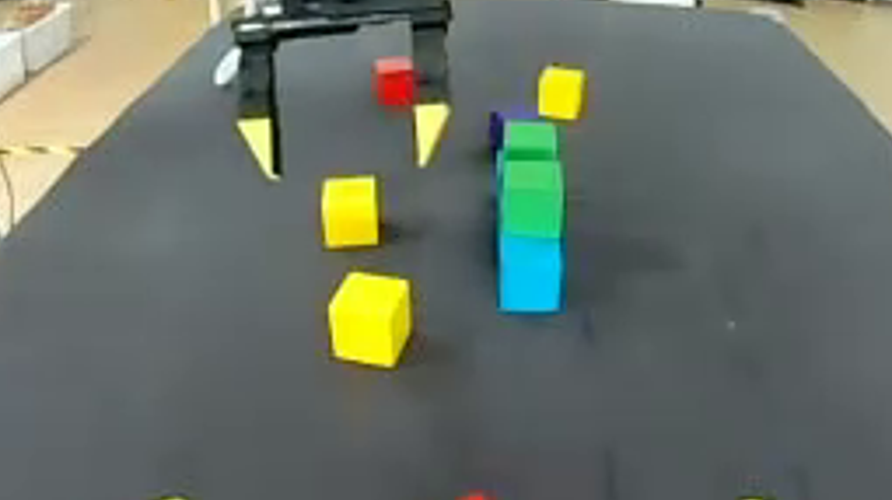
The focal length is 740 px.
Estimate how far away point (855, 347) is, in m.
0.36
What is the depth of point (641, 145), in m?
0.54
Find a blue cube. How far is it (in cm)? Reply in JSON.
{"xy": [526, 260], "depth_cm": 37.1}
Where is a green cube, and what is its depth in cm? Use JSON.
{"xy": [533, 176], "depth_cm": 37.7}
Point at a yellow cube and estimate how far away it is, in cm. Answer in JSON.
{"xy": [372, 312], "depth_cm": 33.2}
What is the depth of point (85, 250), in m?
0.42
